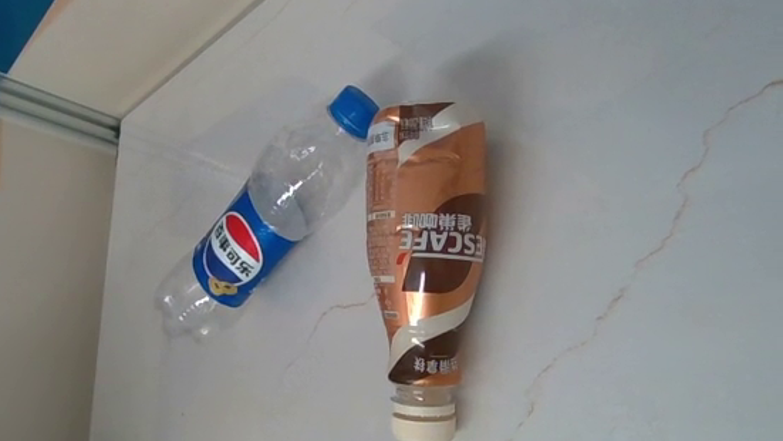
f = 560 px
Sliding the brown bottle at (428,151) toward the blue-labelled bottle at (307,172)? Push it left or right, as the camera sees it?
left
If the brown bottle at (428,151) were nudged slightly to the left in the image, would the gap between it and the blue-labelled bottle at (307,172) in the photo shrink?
yes
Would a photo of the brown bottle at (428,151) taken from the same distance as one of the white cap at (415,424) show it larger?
yes
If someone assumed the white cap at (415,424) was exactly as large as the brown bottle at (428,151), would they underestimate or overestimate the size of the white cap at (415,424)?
overestimate
